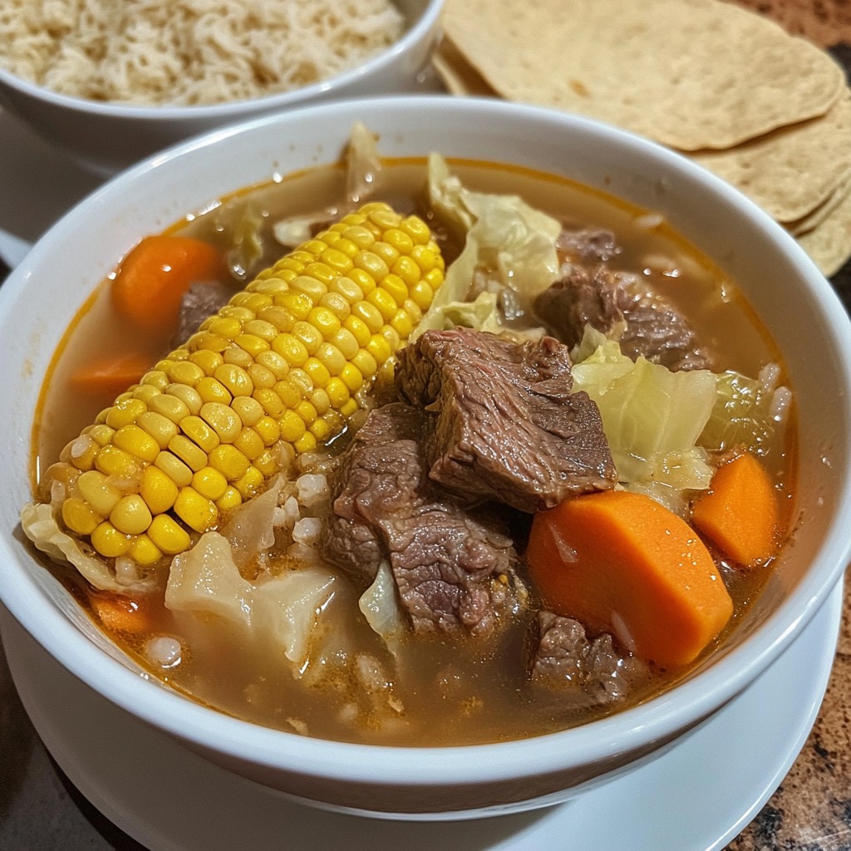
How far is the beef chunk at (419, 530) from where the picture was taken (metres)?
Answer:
0.238 m
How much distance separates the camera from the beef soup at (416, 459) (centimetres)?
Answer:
24.6 cm
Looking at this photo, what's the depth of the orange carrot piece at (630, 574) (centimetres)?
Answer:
22.8 cm
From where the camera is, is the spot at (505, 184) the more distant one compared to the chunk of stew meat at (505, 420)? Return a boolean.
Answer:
true
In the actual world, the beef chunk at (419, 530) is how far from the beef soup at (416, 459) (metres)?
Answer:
0.016 m
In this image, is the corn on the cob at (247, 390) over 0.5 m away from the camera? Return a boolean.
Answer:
false
